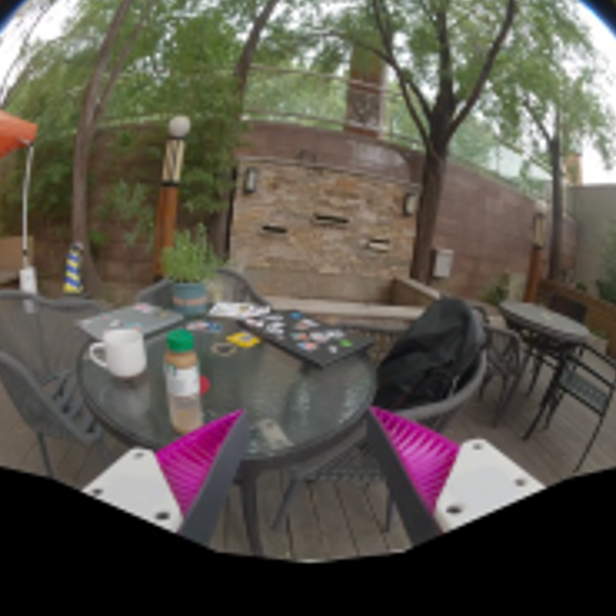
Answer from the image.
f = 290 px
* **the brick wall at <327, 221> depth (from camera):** 3.64 m
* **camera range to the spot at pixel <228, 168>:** 2.76 m
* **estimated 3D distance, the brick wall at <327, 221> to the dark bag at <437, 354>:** 3.16 m
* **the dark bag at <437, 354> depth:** 0.73 m
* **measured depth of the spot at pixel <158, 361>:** 0.62 m
